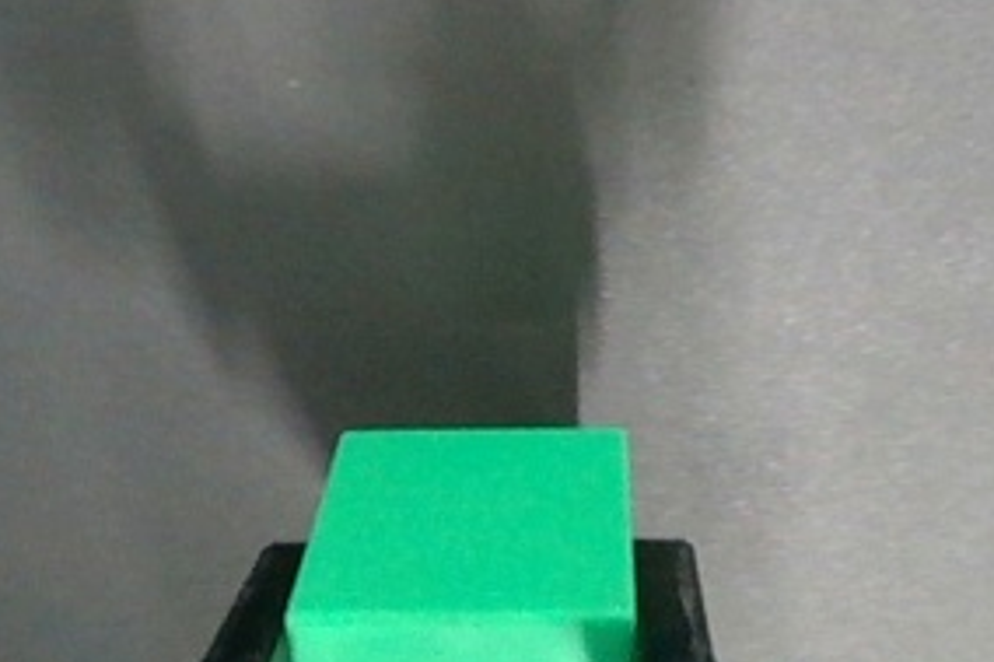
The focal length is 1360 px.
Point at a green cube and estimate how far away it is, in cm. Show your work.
Pixel: (463, 607)
Endpoints: (295, 654), (635, 654)
Size in the image = 635 − 295 = 340 px
Physical size ≈ 3.4 cm
Distance = focal length × physical size / size in the image = 1360 × 3.4 / 340 = 13.6 cm
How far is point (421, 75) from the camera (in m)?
0.16
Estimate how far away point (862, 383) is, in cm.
18.3
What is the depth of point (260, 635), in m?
0.14
